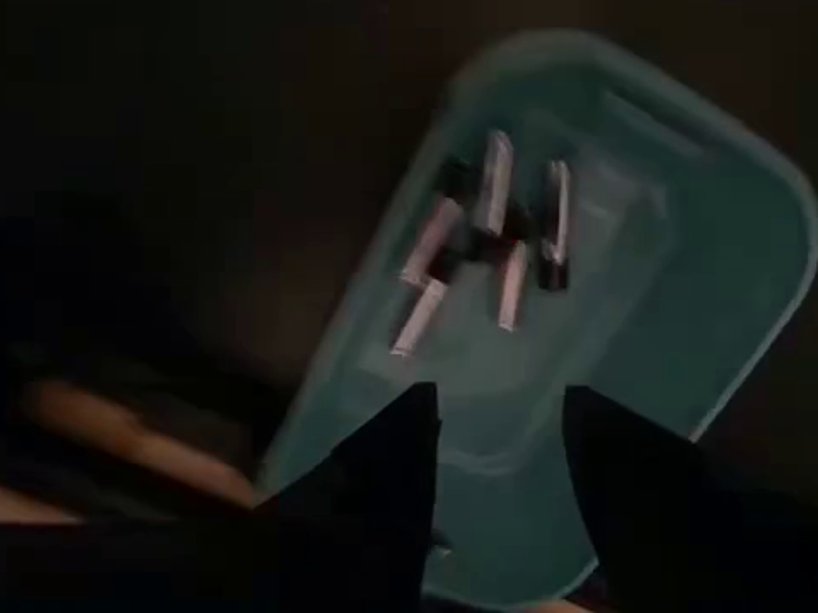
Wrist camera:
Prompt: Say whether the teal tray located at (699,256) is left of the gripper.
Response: No

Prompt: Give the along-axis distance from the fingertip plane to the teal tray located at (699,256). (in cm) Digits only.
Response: 8.2

